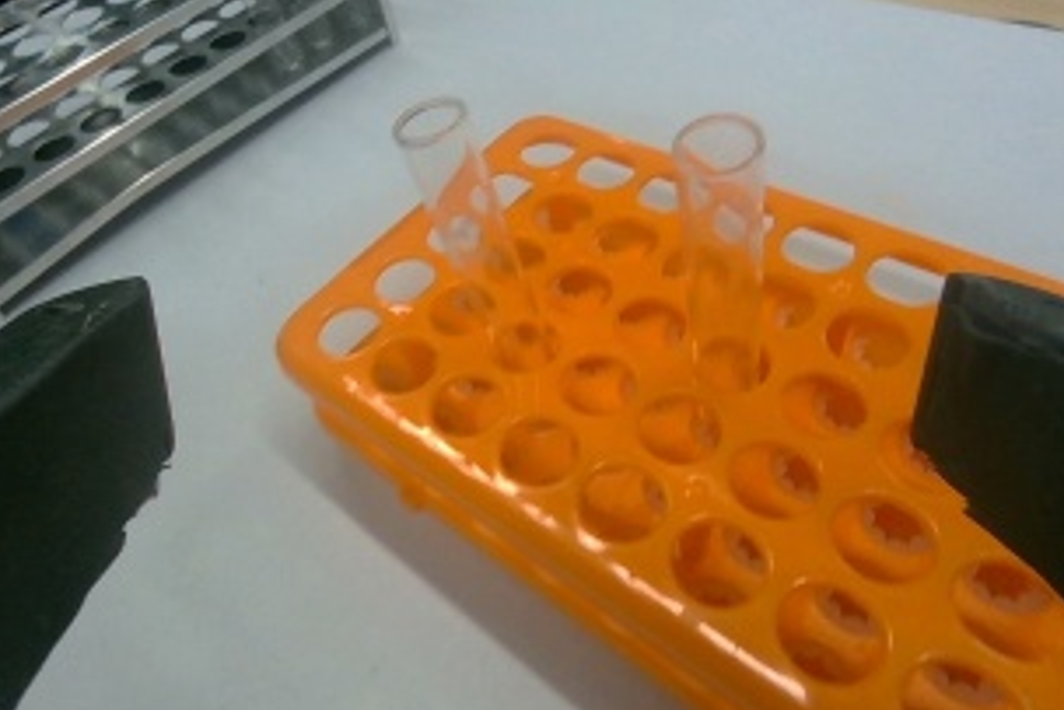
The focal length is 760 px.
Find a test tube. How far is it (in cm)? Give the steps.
Location: (719, 141)
Endpoints: (684, 251), (761, 251)
Span in pixels = 761 - 684 = 77 px
Actual span: about 1.4 cm
Distance from the camera = focal length * actual span / span in pixels = 760 * 1.4 / 77 = 13.8 cm
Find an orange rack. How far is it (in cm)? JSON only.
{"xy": [740, 526], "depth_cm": 15.2}
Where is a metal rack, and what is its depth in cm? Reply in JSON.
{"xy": [5, 138], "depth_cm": 30.5}
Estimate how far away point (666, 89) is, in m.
0.341
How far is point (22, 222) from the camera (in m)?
0.309
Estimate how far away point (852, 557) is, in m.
0.145
